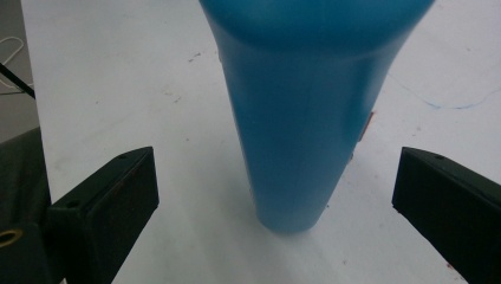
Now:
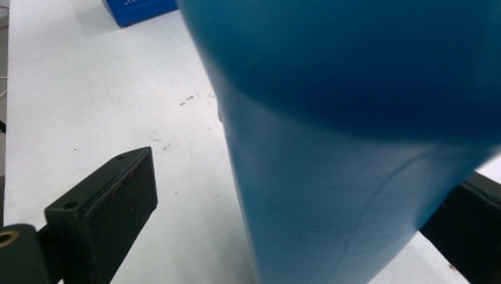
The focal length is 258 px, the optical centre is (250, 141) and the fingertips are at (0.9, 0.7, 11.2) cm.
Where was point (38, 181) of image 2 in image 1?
[68, 130]
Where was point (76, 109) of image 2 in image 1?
[93, 66]
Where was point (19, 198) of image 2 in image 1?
[55, 142]
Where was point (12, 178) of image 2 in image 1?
[46, 127]
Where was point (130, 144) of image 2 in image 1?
[145, 99]
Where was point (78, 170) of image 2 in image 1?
[102, 121]
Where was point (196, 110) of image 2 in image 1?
[203, 66]
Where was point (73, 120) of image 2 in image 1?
[92, 76]
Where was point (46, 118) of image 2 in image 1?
[67, 75]
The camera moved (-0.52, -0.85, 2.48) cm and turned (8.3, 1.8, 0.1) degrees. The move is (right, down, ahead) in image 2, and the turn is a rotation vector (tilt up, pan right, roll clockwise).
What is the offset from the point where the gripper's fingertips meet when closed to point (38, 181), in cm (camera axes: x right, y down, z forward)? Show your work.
Match in image 1: (68, 130)
Lens distortion: small
Without the rotation = (68, 130) rotated by (-8.3, -1.8, -0.1) degrees = (55, 168)
Parallax in x = 55 − 38 = 17 px
Pixels from centre = 55 − 250 = -195 px
Depth = (focal length × move right − pixels from centre × move ahead) ÷ parallax = (258 × (-0.52) − (-195) × 2.48) ÷ 17 = (-134.16 − (-483.6)) ÷ 17 = 349.44 ÷ 17 = 20.6 cm
Right of the camera ≈ -17.1 cm
Down from the camera ≈ 3.2 cm
From the fingertips = (right, down, depth) − fingertips = (-17.1, 3.2, 20.6) − (0.9, 0.7, 11.2) = (-18.0, 2.5, 9.4) cm
Is that point where the fingertips would close? no
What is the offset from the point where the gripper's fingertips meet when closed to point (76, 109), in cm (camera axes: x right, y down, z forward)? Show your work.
Match in image 1: (93, 66)
Lens distortion: small
Without the rotation = (93, 66) rotated by (-8.3, -1.8, -0.1) degrees = (87, 104)
Parallax in x = 87 − 76 = 11 px
Pixels from centre = 87 − 250 = -163 px
Depth = (focal length × move right − pixels from centre × move ahead) ÷ parallax = (258 × (-0.52) − (-163) × 2.48) ÷ 11 = (-134.16 − (-404.24)) ÷ 11 = 270.08 ÷ 11 = 24.6 cm
Right of the camera ≈ -16.8 cm
Down from the camera ≈ -3.1 cm
From the fingertips = (right, down, depth) − fingertips = (-16.8, -3.1, 24.6) − (0.9, 0.7, 11.2) = (-17.7, -3.8, 13.4) cm
Is that point where the fingertips would close? no
